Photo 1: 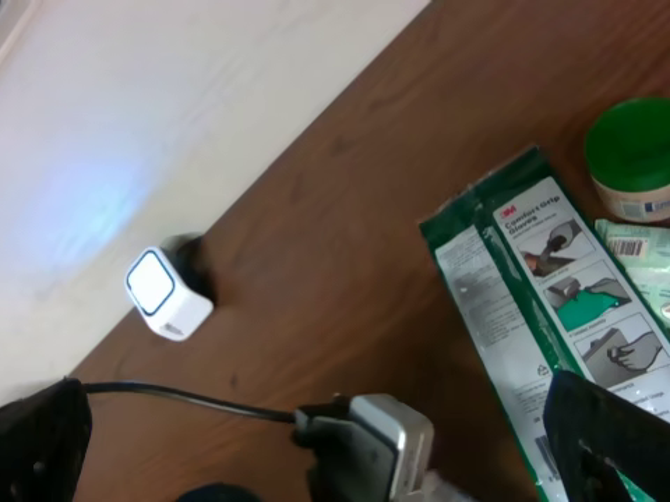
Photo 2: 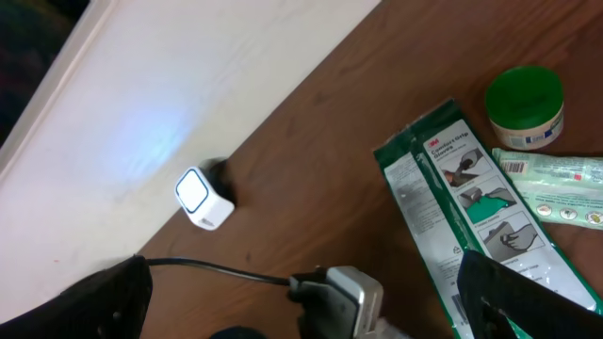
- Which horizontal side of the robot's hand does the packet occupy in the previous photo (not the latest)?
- right
